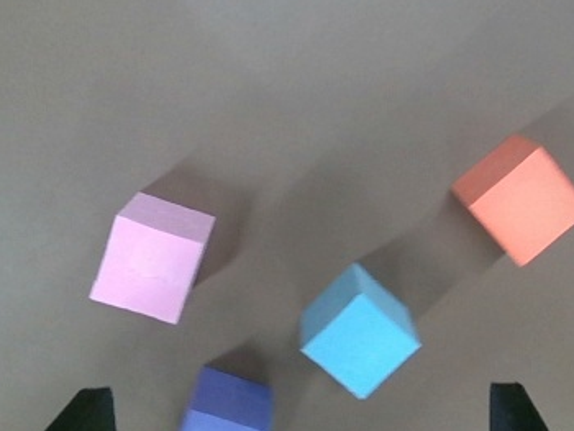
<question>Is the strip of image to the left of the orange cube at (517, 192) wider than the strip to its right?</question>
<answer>Yes.</answer>
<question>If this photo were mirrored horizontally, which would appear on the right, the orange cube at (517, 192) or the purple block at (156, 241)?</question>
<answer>The purple block.</answer>
